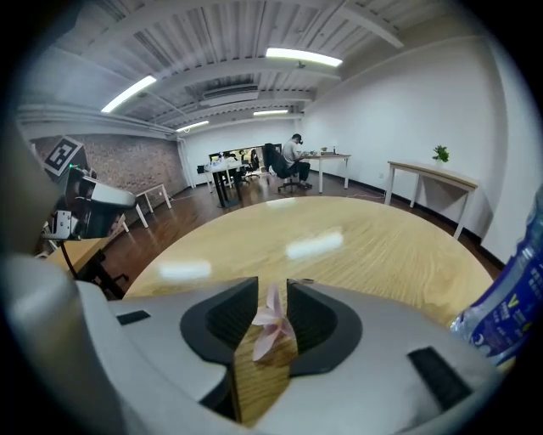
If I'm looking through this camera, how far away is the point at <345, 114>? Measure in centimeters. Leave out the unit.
236.0
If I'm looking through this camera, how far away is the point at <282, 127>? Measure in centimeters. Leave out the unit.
490.2
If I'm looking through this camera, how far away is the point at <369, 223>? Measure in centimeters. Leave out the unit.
23.9
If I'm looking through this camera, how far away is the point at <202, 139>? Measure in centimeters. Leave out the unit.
449.9
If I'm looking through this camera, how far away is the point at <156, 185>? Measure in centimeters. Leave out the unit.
246.8
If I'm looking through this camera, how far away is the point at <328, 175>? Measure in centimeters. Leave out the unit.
386.4
